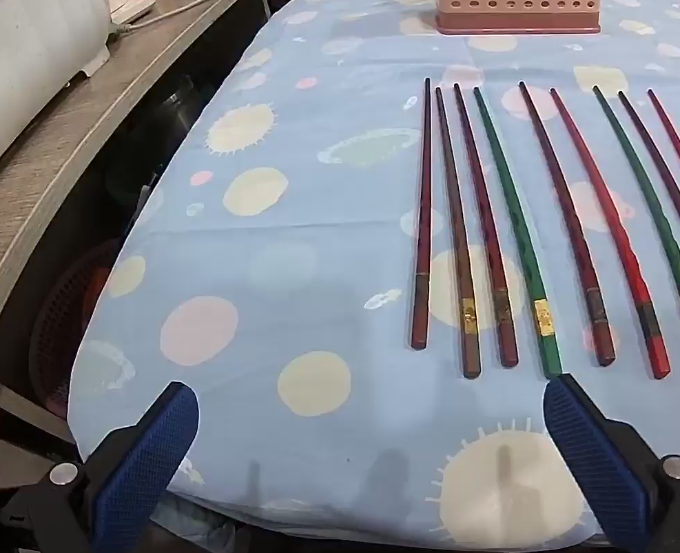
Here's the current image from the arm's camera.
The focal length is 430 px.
In the actual world, pixel [480, 88] is how far from pixel [456, 191]? (in centimetres) Tell me briefly. -> Pixel [480, 88] and pixel [456, 191] are 12.4 centimeters apart.
How far is pixel [125, 326] from me, looking through this camera? (in centimetres) Tell me briefly. -> Relative to the camera, pixel [125, 326] sits at a depth of 24.5 centimeters.
How far is pixel [308, 530] from where the picture was taken? (in centimetres) Tell me briefly. -> In this image, the depth of pixel [308, 530] is roughly 17.1 centimeters.
Tell me which of pixel [255, 469] and pixel [480, 88] sits nearer to the lens. Tell me briefly. -> Comparing pixel [255, 469] and pixel [480, 88], the smaller distance from the camera belongs to pixel [255, 469].
How much farther into the scene does pixel [503, 147] lie than pixel [660, 225]? (in centimetres) Tell me briefly. -> Pixel [503, 147] sits deeper in the scene than pixel [660, 225], by 6.6 centimeters.
How much distance separates the camera from pixel [456, 191]? (in centimetres) Tell me briefly. -> The camera is separated from pixel [456, 191] by 24.8 centimeters.
